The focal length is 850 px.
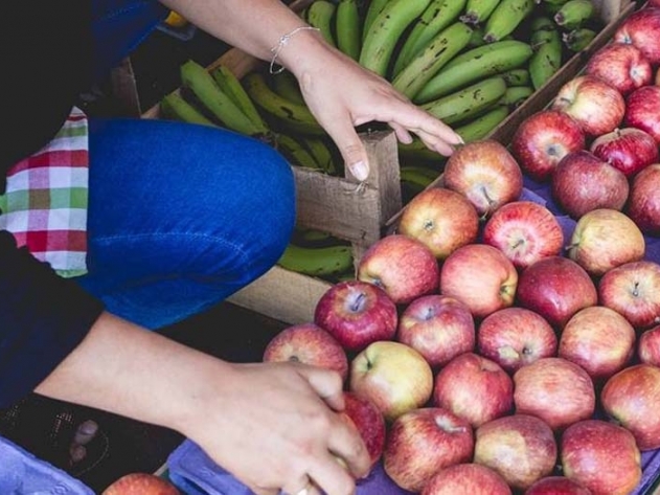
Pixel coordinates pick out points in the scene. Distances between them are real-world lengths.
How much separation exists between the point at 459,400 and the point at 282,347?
0.34 metres

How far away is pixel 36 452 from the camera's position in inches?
93.9

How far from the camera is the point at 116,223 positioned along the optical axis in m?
1.91

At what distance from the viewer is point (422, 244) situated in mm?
1808

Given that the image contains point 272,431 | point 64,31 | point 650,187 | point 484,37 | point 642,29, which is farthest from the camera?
point 484,37

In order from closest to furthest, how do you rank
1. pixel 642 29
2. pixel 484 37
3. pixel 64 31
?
pixel 64 31 < pixel 642 29 < pixel 484 37

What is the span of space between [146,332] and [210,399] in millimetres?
128

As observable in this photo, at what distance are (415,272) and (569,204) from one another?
20.7 inches

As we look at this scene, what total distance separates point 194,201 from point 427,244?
1.83 ft

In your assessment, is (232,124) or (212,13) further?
(232,124)

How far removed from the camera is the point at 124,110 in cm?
258

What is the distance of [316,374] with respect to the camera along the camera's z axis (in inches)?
45.4

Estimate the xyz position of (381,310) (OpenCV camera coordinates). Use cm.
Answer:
(10, 12, 164)

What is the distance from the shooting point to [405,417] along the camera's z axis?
1458mm

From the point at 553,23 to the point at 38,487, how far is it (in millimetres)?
2366

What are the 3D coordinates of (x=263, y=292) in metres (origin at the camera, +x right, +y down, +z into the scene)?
(-0.20, 0.14, 2.61)

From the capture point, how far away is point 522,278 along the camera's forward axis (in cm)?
175

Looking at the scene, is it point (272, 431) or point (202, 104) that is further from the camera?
point (202, 104)

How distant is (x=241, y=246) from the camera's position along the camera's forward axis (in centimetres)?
204

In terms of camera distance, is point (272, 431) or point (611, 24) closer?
point (272, 431)

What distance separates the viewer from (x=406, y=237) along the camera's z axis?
1.81 metres

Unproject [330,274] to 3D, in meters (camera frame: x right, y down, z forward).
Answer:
(0.00, 0.08, 2.54)

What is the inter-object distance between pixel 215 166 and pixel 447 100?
38.4 inches
